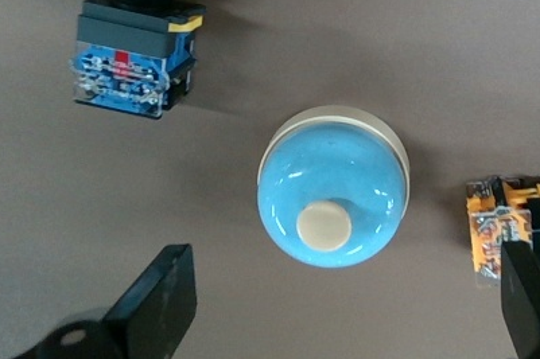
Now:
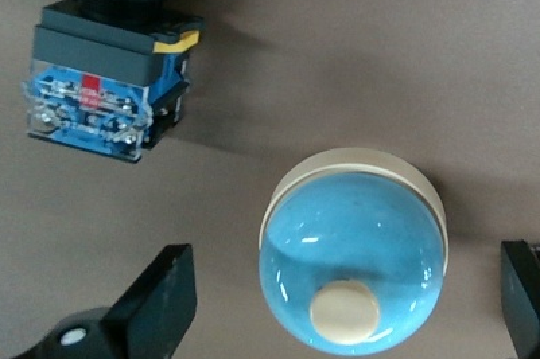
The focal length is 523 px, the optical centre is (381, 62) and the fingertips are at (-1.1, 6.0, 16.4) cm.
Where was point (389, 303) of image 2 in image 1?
[359, 221]
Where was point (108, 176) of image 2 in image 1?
[136, 133]
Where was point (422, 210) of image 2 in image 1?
[386, 151]
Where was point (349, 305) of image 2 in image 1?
[327, 221]
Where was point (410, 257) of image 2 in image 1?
[376, 187]
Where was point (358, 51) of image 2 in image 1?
[331, 28]
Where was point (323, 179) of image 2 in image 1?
[306, 128]
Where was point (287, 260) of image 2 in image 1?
[279, 190]
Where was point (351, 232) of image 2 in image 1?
[329, 167]
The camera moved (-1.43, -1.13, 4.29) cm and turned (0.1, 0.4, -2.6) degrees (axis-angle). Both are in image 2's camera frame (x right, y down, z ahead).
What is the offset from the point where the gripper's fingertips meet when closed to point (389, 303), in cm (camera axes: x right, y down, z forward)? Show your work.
Match in image 1: (359, 221)
Lens distortion: small
Without the rotation = (359, 221) rotated by (-0.1, -0.4, 2.6) degrees = (348, 221)
Shift in y = 221 - 303 = -82 px
Pixels from centre = 221 - 62 = 159 px
Depth = (focal length * move down - pixels from centre * move ahead) / shift = (523 * (-1.13) - 159 * 4.29) / (-82) = (-590.99 - 682.11) / (-82) = -1273.1 / (-82) = 15.5 cm
Right of the camera = (x - centre x) * depth / focal length = (389 - 381) * 15.5 / 523 = 0.2 cm
Down from the camera = (y - centre y) * depth / focal length = (303 - 62) * 15.5 / 523 = 7.1 cm
Offset = (right, down, depth) - fingertips = (0.2, 7.1, 15.5) - (-1.1, 6.0, 16.4) = (1.3, 1.1, -0.9) cm
Between the fingers? maybe
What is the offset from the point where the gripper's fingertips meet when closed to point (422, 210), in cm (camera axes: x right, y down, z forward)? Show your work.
Match in image 1: (386, 151)
Lens distortion: small
Without the rotation = (386, 151) rotated by (-0.1, -0.4, 2.6) degrees = (378, 152)
Shift in y = 152 - 210 = -58 px
Pixels from centre = 152 - 62 = 90 px
Depth = (focal length * move down - pixels from centre * move ahead) / shift = (523 * (-1.13) - 90 * 4.29) / (-58) = (-590.99 - 386.1) / (-58) = -977.09 / (-58) = 16.8 cm
Right of the camera = (x - centre x) * depth / focal length = (422 - 381) * 16.8 / 523 = 1.3 cm
Down from the camera = (y - centre y) * depth / focal length = (210 - 62) * 16.8 / 523 = 4.8 cm
Offset = (right, down, depth) - fingertips = (1.3, 4.8, 16.8) - (-1.1, 6.0, 16.4) = (2.4, -1.2, 0.4) cm
Between the fingers? maybe
